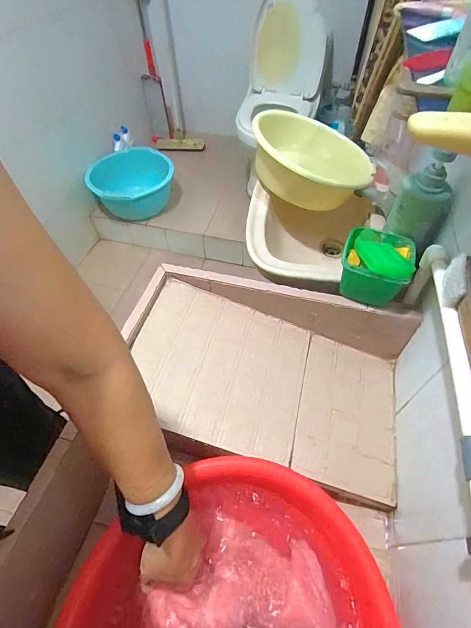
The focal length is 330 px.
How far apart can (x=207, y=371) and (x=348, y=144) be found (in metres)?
0.680

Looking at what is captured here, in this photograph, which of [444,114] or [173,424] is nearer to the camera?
[444,114]

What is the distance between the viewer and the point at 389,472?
0.554 meters

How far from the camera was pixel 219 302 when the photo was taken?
0.652m

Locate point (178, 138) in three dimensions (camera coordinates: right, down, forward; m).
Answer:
(-0.354, -1.099, 2.055)

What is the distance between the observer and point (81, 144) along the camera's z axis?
177.7 centimetres

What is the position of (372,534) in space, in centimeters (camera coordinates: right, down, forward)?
(22.9, 36.5, 56.4)

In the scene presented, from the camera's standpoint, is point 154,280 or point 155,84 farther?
point 155,84

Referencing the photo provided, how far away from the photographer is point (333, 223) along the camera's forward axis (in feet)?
2.825

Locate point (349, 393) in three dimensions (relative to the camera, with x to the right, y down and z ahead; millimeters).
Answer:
(214, 147, 621)

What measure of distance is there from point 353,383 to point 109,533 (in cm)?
45.1

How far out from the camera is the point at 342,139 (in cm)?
83.8

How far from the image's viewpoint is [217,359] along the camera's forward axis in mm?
603

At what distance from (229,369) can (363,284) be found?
274 mm

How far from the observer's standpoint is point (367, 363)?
0.657 m

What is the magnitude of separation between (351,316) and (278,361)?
0.513ft

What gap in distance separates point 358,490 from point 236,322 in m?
0.346

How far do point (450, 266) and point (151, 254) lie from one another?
5.127 feet

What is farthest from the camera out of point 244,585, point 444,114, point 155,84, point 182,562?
point 155,84

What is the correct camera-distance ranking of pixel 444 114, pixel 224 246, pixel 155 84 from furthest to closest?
1. pixel 155 84
2. pixel 224 246
3. pixel 444 114

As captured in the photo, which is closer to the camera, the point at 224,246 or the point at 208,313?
the point at 208,313

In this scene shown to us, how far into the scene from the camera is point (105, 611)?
0.425 metres

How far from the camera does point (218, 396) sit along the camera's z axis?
56.9 centimetres
